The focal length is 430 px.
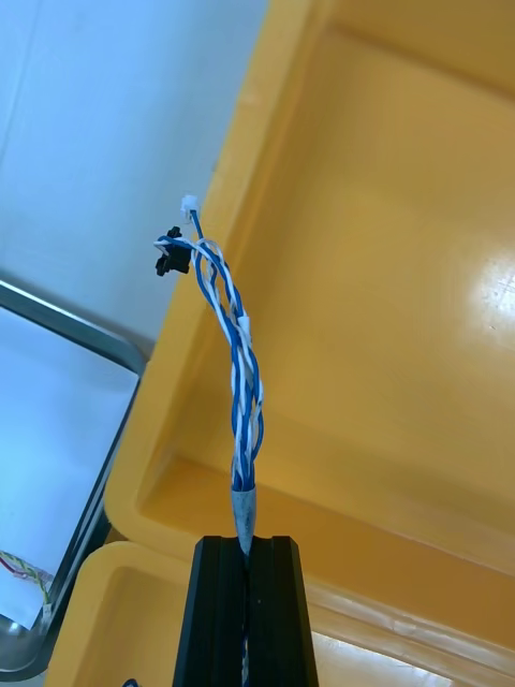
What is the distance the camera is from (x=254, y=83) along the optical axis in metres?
0.185

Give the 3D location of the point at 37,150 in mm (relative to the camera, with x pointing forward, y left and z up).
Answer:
(246, 124, 113)

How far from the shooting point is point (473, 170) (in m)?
0.237

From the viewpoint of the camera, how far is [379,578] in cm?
23.6

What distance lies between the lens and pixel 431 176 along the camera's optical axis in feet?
0.783

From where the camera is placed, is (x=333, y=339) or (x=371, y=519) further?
(x=371, y=519)

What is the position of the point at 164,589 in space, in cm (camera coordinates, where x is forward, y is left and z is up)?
(29.6, 5.9, -17.4)

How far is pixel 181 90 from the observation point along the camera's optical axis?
0.775ft

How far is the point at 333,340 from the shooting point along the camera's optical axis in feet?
0.847

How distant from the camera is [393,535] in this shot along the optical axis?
28.0cm

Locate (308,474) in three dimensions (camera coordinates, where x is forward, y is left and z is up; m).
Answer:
(0.275, -0.039, -0.086)

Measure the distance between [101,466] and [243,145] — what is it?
8.39 inches

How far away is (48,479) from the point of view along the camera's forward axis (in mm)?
281

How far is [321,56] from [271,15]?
6.0 centimetres

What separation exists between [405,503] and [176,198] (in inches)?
9.50

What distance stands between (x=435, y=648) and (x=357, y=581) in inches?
2.05

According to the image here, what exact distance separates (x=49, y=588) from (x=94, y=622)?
0.089 meters

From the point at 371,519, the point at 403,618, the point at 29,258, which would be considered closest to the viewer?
the point at 403,618

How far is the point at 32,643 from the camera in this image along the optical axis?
284 mm

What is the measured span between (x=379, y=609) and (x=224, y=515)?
94 millimetres

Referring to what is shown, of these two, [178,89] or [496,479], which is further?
[496,479]

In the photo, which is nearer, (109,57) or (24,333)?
(109,57)

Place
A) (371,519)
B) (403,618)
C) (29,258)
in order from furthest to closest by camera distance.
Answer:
(371,519), (29,258), (403,618)
